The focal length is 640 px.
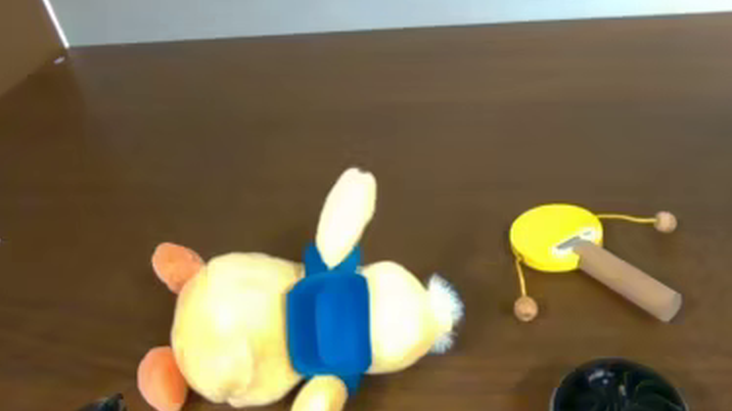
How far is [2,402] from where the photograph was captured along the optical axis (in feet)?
1.100

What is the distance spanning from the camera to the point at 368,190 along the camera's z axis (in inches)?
11.47

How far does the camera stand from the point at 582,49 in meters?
0.529

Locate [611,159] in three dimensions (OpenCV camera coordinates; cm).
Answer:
(16.0, -3.0, 39.8)

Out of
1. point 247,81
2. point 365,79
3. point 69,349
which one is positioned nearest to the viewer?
point 69,349

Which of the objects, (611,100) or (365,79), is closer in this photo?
(611,100)

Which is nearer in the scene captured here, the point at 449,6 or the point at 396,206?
the point at 396,206

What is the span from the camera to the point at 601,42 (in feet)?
1.749

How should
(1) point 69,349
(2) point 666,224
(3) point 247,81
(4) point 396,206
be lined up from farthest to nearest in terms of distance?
(3) point 247,81
(4) point 396,206
(1) point 69,349
(2) point 666,224

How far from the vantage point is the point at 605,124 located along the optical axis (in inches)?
16.97

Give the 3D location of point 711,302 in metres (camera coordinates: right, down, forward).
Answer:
(0.167, 0.047, 0.290)

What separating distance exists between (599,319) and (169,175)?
0.327 meters

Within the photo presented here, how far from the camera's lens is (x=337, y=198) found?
290mm

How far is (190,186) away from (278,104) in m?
0.120

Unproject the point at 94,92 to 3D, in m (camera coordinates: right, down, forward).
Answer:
(-0.255, -0.107, 0.635)

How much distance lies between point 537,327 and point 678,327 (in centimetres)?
6.6

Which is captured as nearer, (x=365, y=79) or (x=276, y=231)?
(x=276, y=231)

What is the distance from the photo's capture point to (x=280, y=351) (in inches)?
10.55

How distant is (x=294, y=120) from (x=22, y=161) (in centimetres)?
22.5

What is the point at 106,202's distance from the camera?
1.546 feet

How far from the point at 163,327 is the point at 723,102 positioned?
394mm

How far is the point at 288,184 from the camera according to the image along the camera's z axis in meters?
0.444

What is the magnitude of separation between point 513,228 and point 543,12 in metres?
0.324
